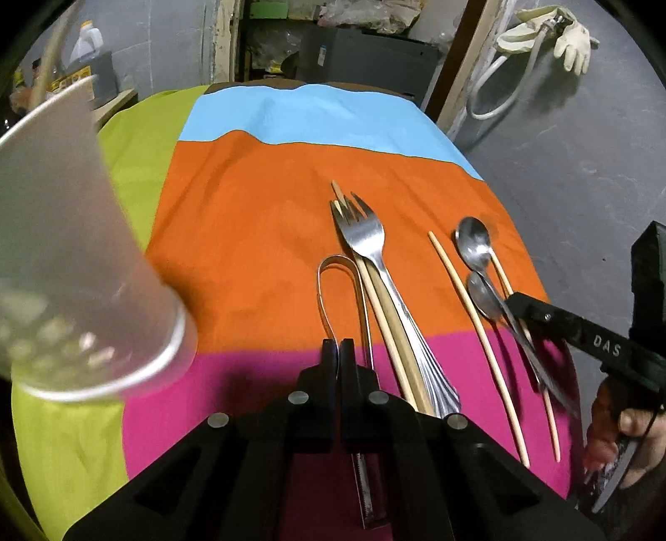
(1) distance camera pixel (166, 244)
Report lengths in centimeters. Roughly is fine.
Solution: 15 centimeters
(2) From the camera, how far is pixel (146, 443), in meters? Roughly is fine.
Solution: 0.08 meters
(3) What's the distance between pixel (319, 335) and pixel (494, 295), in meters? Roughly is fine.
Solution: 0.14 meters
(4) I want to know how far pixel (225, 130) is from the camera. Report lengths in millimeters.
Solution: 209 millimeters
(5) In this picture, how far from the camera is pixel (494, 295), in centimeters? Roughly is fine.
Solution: 17 centimeters
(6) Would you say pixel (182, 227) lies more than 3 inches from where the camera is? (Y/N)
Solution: Y
